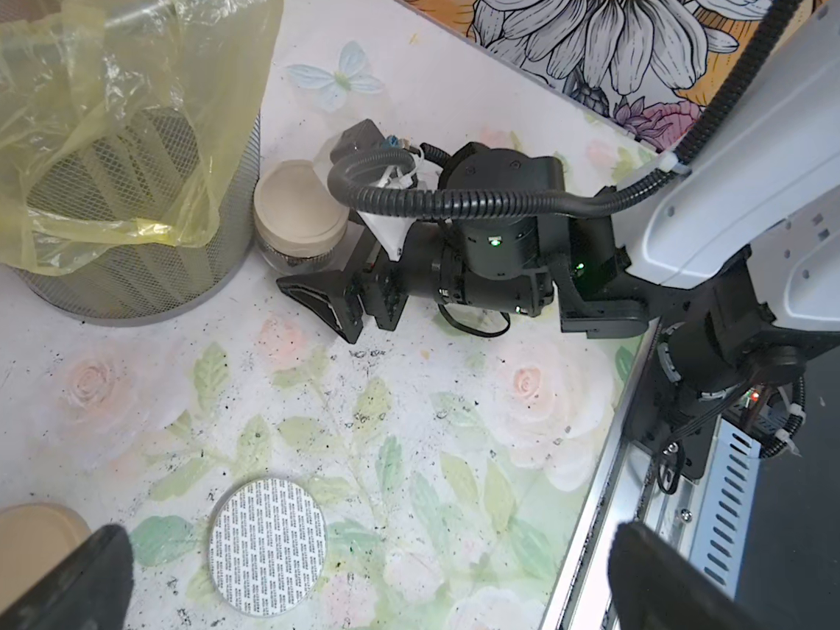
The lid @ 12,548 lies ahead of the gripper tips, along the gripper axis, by 14.9 cm.
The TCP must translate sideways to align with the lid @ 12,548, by 23.6 cm to the left.
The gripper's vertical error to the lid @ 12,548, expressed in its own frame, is 20.5 cm down.
